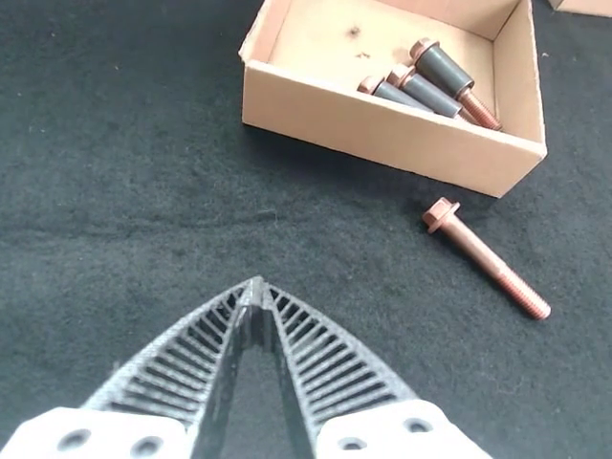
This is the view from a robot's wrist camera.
(1) How far is the box near (382, 129) from where the picture was taken? Use inches. No need to be exact.
Solution: 8 inches
(2) What's farther from the viewpoint: pixel (78, 323) or the bolt near (490, 263)?
Solution: The bolt near (490, 263)
(3) If you measured from the camera, would pixel (301, 274) or pixel (47, 299) be closer?
Solution: Pixel (47, 299)
(4) The box near (382, 129) is how far from the bolt near (490, 263)? Use inches. No need to be exact.
Solution: 3 inches
(5) How far is pixel (47, 299) to pixel (570, 110)? Use inches. No need to be exact.
Solution: 13 inches
(6) What is the depth value of pixel (105, 161)? Use inches. No need to be exact.
Solution: 8 inches
(7) Which lies at a shorter distance from the camera: pixel (366, 139) or pixel (338, 26)?
Solution: Pixel (366, 139)
(8) For this image, determine the depth of pixel (570, 110). Use inches. No need to be exact.
Solution: 11 inches
